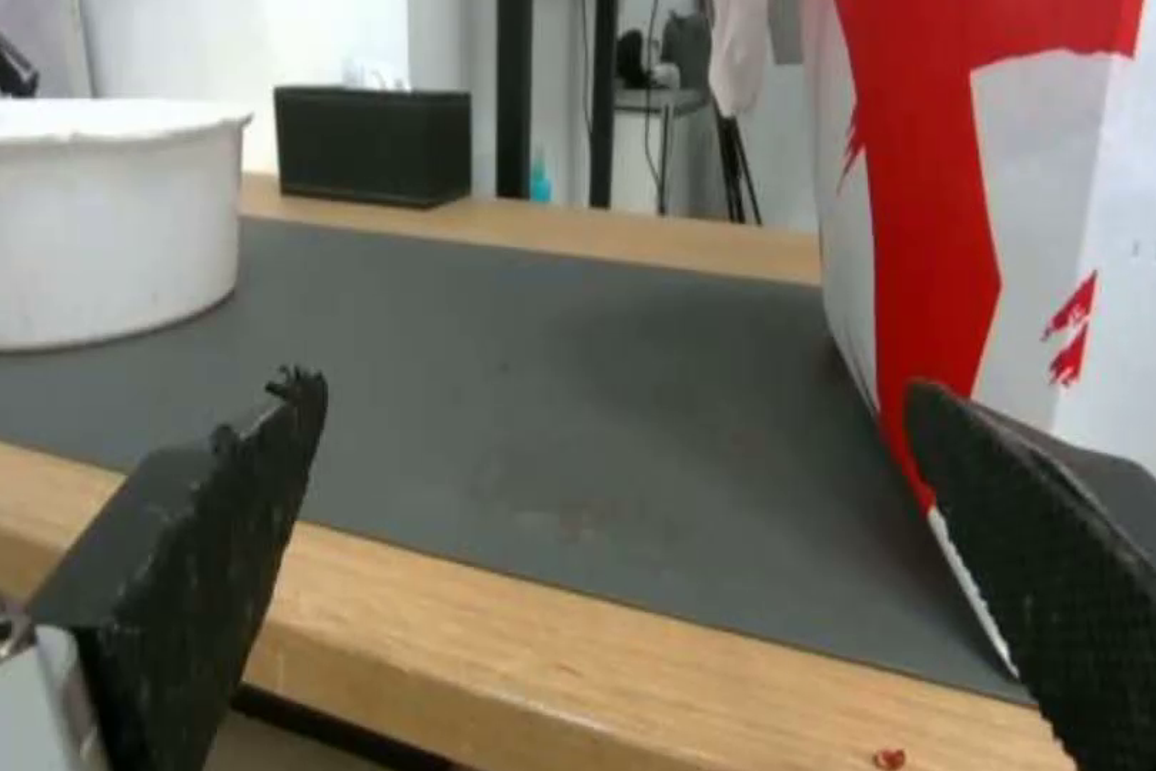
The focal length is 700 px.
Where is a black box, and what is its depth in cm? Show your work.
Location: (353, 143)
Endpoints: (278, 142), (470, 151)
Apparent span = sqrt((470 - 278)**2 + (151 - 142)**2) = 192 px
Real span ~ 22.8 cm
Distance = focal length * real span / apparent span = 700 * 22.8 / 192 = 83.1 cm
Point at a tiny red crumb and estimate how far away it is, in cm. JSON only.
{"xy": [889, 761], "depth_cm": 20.2}
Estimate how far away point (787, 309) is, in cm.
52.6
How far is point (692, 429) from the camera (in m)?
0.354
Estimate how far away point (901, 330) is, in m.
0.251
